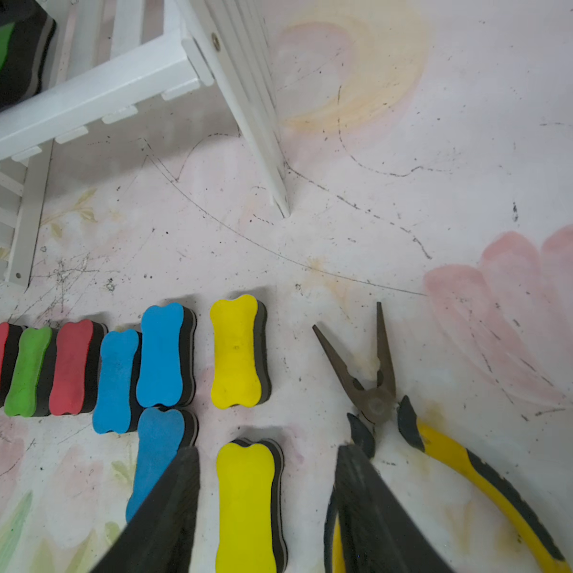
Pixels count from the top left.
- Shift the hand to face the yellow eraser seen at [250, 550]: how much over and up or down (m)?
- 0.008 metres to the left, 0.123 metres down
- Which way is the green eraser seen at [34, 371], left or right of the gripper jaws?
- Left
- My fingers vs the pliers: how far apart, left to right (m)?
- 0.065 metres to the right
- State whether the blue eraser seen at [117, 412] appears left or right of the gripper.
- Left
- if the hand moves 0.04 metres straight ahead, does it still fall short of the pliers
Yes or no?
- Yes
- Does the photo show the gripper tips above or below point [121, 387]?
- Below
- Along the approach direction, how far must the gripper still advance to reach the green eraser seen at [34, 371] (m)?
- 0.148 metres
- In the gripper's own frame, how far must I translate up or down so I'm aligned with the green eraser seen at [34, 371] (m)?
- 0.099 metres down
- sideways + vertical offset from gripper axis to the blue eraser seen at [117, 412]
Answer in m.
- 0.110 metres to the left, 0.100 metres down
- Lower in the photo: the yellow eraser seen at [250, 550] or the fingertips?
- The yellow eraser seen at [250, 550]
